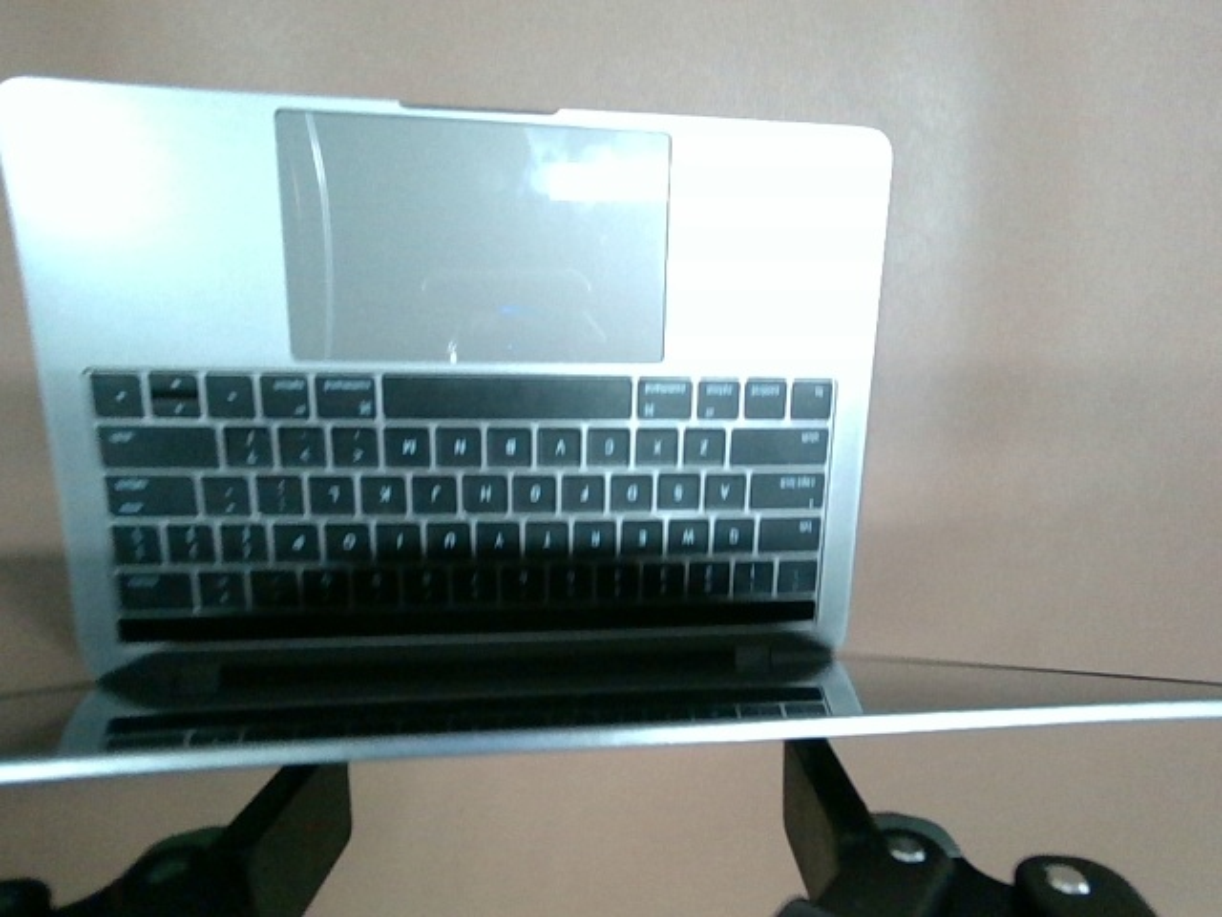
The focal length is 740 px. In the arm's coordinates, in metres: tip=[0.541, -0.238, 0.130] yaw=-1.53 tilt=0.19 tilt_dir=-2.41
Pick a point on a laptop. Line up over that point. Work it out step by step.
Laptop: pixel (461, 390)
Spot straight below the gripper: (549, 549)
Gap right in the picture ≈ -0.030 m
Gap up in the picture ≈ 0.063 m
Picture right, in the arm's axes = (cos(yaw), sin(yaw)) = (cos(-1.53), sin(-1.53)) = (0.041, -0.999)
Picture up, in the arm's axes = (-sin(yaw), cos(yaw)) = (0.999, 0.041)
Move = gap right · picture right + gap up · picture up = -0.030 · (0.041, -0.999) + 0.063 · (0.999, 0.041) = (0.062, 0.033) m
New position = tip + move = (0.541, -0.238) + (0.062, 0.033) = (0.603, -0.205) m
Distance to move = √(0.062² + 0.033²) = 0.070 m
Lined up already (within 0.02 m)? 0.070 ≥ 0.02, so no
